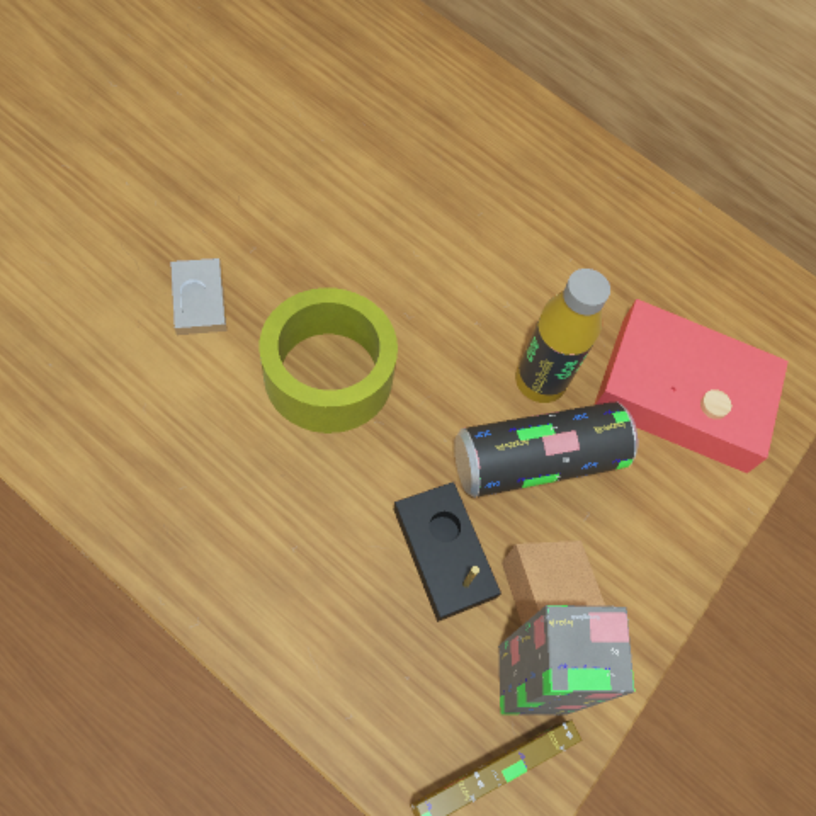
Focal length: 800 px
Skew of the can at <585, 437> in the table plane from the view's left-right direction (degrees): 13°
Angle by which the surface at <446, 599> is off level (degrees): 1°
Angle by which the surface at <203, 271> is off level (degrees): 1°
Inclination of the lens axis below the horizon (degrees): 64°
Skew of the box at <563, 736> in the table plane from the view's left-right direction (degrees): 24°
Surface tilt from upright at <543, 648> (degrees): 2°
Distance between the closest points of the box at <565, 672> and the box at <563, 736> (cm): 0.6 centimetres
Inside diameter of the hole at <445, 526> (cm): 2.4 centimetres
